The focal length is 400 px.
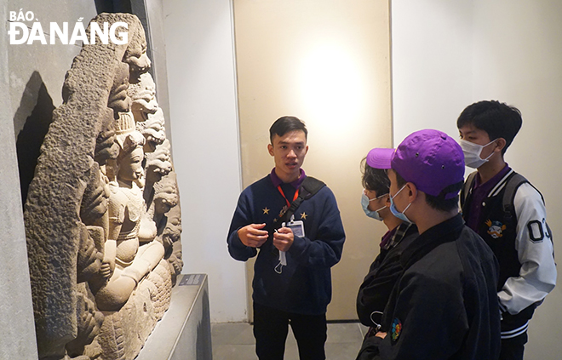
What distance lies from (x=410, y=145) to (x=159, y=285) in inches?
67.5

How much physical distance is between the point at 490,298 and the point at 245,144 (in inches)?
115

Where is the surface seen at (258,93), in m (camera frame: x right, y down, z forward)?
(-0.22, -0.83, 3.83)

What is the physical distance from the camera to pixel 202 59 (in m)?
3.80

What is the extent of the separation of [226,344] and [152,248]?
179 centimetres

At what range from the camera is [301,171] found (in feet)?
8.10

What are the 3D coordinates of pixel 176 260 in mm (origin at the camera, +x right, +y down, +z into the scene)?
(-739, 567, 2824)

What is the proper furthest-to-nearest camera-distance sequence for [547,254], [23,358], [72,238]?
1. [547,254]
2. [72,238]
3. [23,358]

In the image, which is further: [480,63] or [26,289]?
[480,63]

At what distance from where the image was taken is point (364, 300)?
5.29ft

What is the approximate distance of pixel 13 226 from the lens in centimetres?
110

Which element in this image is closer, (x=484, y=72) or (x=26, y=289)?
(x=26, y=289)

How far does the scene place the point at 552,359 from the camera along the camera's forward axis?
2611mm

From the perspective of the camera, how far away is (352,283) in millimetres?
4031

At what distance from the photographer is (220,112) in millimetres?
3854

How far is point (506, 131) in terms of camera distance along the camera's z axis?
214 cm

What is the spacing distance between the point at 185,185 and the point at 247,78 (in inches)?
47.5

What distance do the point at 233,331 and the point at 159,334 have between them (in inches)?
73.2

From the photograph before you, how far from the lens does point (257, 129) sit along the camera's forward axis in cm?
387

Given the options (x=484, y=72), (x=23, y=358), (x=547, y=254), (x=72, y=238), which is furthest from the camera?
(x=484, y=72)

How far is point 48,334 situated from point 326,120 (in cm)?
300

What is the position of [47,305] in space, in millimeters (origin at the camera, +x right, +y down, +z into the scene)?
(-806, 432, 1375)

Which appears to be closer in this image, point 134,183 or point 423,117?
point 134,183
